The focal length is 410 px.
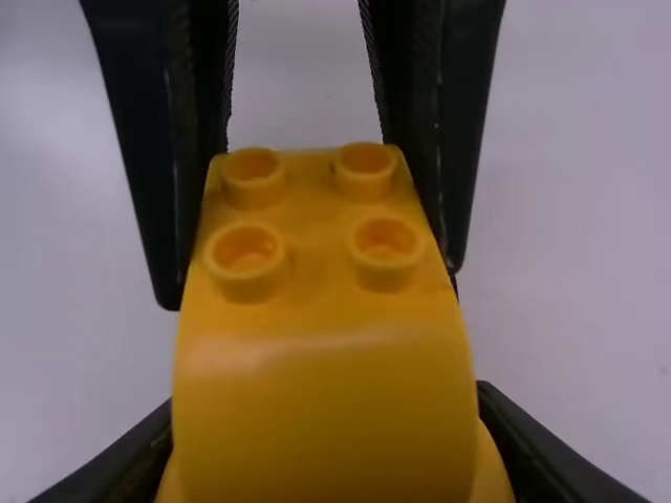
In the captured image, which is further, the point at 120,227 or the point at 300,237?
the point at 120,227

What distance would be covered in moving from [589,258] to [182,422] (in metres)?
0.130

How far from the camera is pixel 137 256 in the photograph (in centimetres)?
13.3

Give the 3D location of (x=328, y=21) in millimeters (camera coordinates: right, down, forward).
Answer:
(-5, -136, 236)

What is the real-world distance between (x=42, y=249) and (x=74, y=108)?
0.085 m

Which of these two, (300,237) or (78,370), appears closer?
(300,237)

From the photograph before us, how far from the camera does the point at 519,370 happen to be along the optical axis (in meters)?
0.108

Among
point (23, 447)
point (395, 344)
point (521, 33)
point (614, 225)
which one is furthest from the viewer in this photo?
point (521, 33)

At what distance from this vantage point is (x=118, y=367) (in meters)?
0.110

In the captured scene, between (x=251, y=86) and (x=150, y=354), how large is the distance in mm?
136

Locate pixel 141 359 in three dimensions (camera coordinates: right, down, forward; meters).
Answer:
(-0.053, 0.028, 0.111)

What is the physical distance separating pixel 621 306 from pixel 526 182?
0.179 ft

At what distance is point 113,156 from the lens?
163 mm

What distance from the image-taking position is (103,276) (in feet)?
0.420

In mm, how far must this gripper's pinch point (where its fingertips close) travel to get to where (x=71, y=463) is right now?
64

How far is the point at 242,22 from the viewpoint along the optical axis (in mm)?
236

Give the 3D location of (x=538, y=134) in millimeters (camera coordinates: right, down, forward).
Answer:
(84, -51, 170)

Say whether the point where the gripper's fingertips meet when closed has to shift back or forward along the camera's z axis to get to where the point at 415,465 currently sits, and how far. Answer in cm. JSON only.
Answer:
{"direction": "back", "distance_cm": 4.5}

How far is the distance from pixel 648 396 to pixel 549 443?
0.060 m

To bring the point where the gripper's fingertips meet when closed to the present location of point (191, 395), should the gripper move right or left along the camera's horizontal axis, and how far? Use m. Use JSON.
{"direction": "left", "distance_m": 0.018}

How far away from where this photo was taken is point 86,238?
13.7 cm

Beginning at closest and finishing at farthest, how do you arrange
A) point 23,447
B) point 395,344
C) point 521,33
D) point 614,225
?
point 395,344
point 23,447
point 614,225
point 521,33

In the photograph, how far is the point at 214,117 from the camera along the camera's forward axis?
80 millimetres

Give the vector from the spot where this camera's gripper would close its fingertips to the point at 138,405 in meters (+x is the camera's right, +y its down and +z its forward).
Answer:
(-0.051, 0.003, 0.009)

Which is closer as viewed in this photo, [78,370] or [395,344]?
[395,344]

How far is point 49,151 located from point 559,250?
0.197m

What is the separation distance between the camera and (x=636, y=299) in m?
0.121
